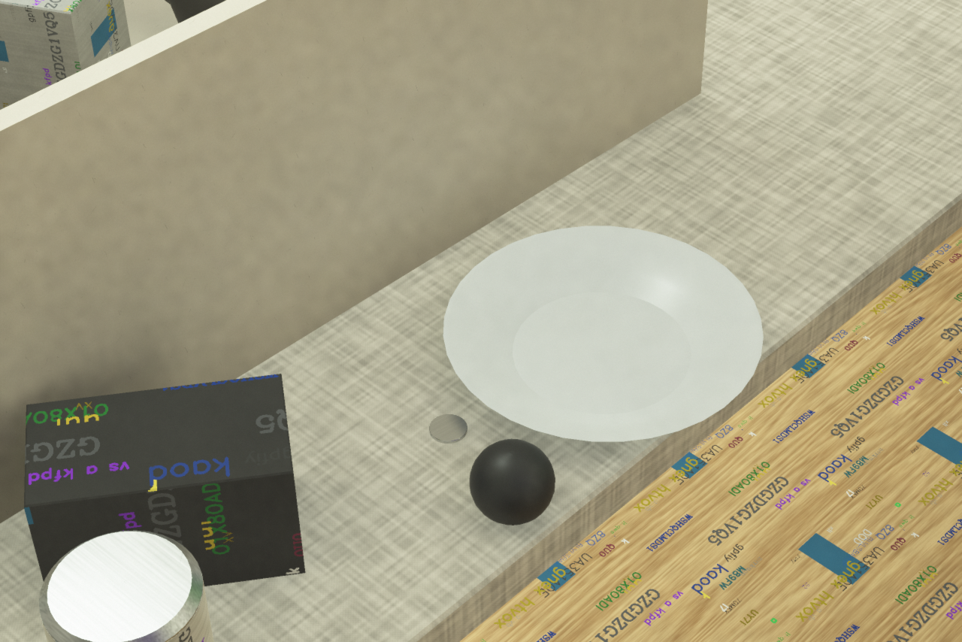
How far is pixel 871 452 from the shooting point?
2116mm

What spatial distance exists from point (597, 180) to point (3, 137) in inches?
16.78

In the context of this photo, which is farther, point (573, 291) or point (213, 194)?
point (573, 291)

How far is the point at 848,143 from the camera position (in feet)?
3.846

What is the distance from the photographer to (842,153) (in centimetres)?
116.5

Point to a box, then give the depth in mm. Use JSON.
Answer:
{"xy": [169, 475], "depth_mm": 872}

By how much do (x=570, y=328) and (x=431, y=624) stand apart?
0.709 feet

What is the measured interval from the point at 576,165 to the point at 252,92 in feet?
0.941

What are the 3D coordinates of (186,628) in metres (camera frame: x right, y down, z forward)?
(-0.118, 0.123, 0.752)

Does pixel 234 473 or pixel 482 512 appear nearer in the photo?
pixel 234 473

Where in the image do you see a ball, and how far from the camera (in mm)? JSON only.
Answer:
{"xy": [512, 482], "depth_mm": 914}

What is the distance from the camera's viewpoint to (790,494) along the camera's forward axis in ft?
6.792

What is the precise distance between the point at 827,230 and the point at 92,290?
17.36 inches

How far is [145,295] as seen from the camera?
0.942 meters

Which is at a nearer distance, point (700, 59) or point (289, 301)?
point (289, 301)

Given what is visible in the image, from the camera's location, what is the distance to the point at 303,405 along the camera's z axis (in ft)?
3.308

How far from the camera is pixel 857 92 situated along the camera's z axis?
121.3 cm

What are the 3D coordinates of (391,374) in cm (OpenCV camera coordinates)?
(-4.9, 2.9, 102.5)

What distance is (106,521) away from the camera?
2.868 feet
